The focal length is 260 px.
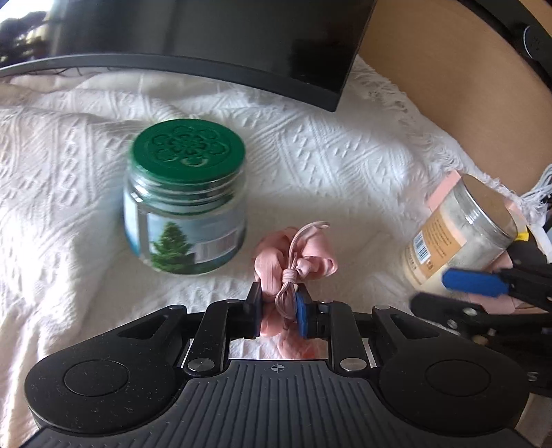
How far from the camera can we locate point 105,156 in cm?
15.5

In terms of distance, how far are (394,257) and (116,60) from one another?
355 millimetres

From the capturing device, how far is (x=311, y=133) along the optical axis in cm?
25.7

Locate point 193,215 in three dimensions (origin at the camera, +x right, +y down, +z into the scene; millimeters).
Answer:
(-42, -6, 123)

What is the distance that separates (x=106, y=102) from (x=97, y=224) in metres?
0.144

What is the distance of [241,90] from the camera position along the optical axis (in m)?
0.245

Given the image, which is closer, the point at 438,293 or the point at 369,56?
the point at 438,293

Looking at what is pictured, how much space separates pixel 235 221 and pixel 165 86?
19.4 cm

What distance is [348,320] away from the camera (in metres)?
0.083

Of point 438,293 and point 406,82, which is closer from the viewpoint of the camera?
point 438,293

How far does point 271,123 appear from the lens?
0.246 m

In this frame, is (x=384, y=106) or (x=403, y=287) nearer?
(x=403, y=287)

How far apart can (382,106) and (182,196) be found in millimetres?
270

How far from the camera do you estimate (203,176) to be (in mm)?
116

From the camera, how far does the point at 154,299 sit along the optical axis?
145 mm

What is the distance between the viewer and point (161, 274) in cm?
15.6

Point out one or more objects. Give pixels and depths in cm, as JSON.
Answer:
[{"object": "green-lidded jar", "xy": [186, 196], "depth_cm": 11.6}, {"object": "white textured cloth", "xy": [69, 179], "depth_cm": 13.8}, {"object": "dark monitor", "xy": [213, 37], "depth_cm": 17.8}]

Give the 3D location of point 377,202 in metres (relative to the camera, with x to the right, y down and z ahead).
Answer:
(0.107, -0.026, 0.263)
